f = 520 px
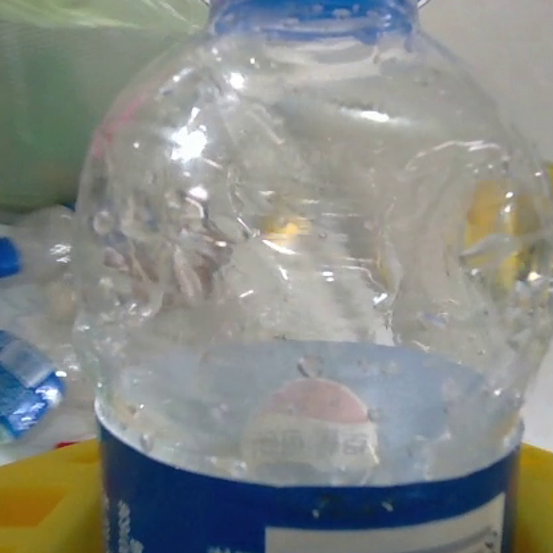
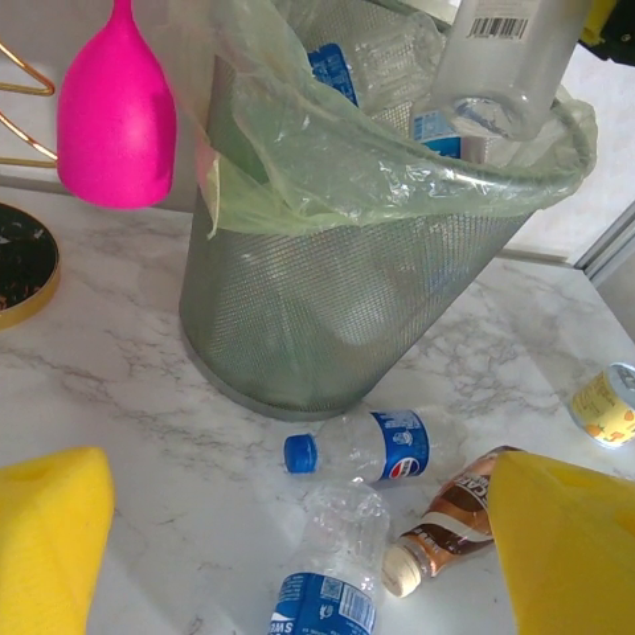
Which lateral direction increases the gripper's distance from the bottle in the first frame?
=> Right.
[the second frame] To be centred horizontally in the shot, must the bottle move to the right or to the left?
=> Left.
